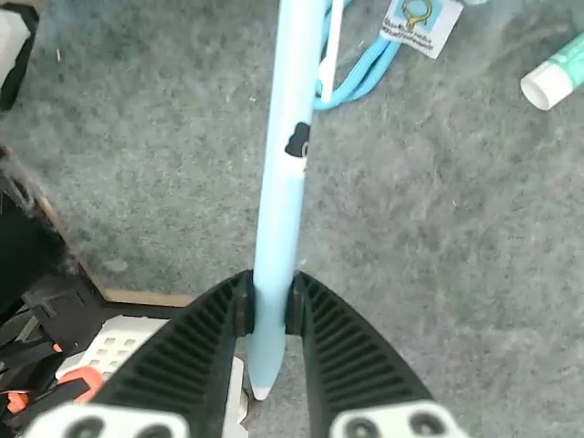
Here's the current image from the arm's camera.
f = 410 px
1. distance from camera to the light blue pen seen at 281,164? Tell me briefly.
Looks like 110 mm.
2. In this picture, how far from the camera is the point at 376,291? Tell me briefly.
The camera is 243 mm from the point at 376,291.
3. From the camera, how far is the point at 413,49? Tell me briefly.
Estimated at 198 mm.
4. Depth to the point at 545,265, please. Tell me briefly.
Its depth is about 243 mm.
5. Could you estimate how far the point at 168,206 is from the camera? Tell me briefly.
I'd say 218 mm.
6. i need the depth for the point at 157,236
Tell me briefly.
Roughly 224 mm from the viewpoint.
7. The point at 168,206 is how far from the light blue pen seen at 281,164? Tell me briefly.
Around 127 mm, point to point.
